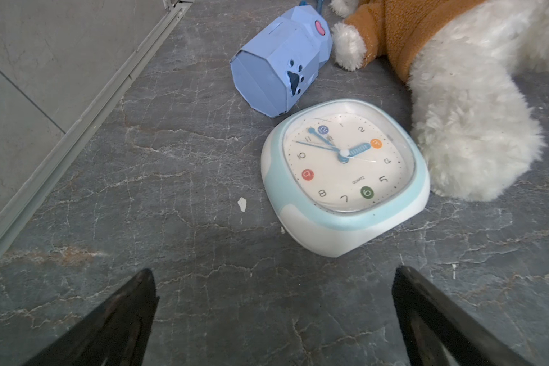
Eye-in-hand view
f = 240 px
Seen from the wrist camera, if the arm fetches the pale blue clock and brings it back to the gripper's starting point, is the trip back a move to the left? Answer in JSON.
Answer:
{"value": "yes"}
Would a gripper starting at the left edge of the image have less or more risk of hitting the brown sweater seen at (428,5) than one at the right edge? Answer in JSON.
Answer:
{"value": "less"}
Suppose a half-photo thumbnail must exclude the part of the brown sweater seen at (428,5). Which half, right or left, should it show? Answer in JSON.
Answer:
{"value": "left"}
Which direction in the camera image, left or right, would you advise sending the gripper so it ends up farther from the pale blue clock? Answer in JSON.
Answer:
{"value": "left"}
